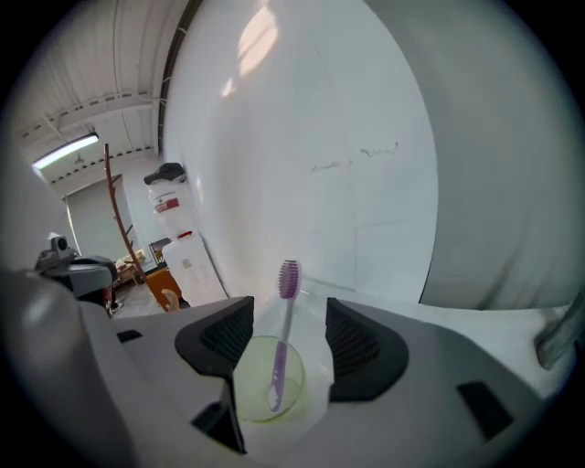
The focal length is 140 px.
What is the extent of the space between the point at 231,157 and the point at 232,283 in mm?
671

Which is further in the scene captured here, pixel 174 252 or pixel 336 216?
pixel 174 252

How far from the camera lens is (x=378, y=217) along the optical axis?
0.489 ft

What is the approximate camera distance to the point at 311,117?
0.156m

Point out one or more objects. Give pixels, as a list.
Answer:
- purple toothbrush (281,334)
- clear greenish cup (267,385)

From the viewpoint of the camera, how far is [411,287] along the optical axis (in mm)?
141

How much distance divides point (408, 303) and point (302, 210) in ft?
0.703

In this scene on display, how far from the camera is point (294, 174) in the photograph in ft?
0.684

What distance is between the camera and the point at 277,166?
0.742 feet

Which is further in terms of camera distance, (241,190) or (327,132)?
(241,190)

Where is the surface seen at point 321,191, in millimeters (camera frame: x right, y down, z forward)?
(40, -57, 189)

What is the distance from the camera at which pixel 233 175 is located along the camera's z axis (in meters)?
0.336

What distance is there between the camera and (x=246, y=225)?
37.1 cm

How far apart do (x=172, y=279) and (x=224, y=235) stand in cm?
83.5

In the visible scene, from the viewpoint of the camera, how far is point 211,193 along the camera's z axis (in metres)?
0.492

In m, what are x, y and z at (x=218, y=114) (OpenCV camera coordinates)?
(-0.213, -0.336, 0.296)

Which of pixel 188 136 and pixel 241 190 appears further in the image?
pixel 188 136

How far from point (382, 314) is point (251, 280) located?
1.635ft
